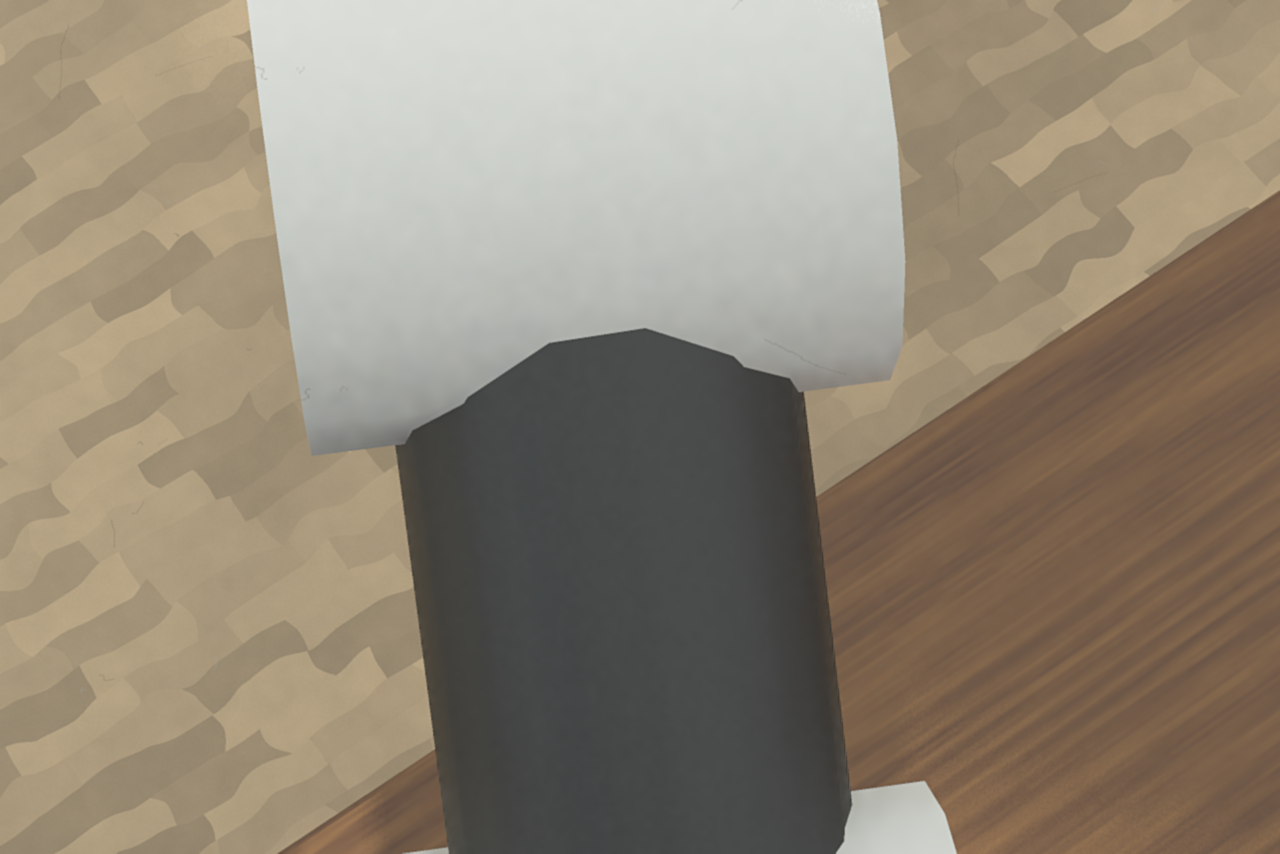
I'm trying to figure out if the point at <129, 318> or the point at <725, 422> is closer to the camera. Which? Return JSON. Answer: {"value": "point at <725, 422>"}
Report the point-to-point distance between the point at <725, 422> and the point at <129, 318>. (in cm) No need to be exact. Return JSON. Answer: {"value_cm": 121}
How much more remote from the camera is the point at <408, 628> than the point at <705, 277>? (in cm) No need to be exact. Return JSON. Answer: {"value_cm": 112}
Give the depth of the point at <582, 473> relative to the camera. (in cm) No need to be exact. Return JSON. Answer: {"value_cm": 52}
